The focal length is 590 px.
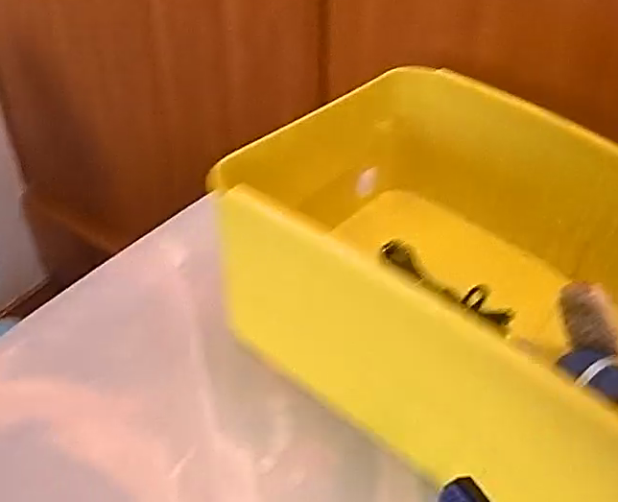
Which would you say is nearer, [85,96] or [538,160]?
[538,160]

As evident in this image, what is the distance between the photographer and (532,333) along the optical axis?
0.399m

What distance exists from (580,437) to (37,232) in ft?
4.055

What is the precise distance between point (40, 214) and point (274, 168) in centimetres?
94.8

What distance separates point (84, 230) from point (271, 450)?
2.804ft

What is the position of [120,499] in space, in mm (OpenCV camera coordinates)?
(-102, 138, 293)

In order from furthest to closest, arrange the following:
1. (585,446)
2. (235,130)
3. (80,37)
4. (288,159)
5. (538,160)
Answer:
(80,37)
(235,130)
(538,160)
(288,159)
(585,446)

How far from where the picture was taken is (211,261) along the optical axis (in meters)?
0.445

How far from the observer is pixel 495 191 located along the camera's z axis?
18.10 inches

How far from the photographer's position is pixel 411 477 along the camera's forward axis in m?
0.315

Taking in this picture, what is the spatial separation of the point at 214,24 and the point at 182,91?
0.403 ft

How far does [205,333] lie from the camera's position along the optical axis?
0.390m

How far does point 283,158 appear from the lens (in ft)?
1.233

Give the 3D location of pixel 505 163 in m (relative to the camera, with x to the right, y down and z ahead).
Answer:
(0.155, -0.070, 0.442)

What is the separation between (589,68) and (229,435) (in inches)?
15.64

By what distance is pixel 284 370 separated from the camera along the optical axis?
0.362 metres

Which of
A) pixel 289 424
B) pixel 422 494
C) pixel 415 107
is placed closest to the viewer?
pixel 422 494

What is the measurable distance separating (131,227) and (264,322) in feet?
2.278

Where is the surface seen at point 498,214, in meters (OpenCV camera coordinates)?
(0.156, -0.032, 0.467)

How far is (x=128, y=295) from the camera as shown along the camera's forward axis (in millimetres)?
414

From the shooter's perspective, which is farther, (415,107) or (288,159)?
(415,107)

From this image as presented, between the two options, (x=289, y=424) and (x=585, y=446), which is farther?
(x=289, y=424)

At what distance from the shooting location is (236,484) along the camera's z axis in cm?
30.7
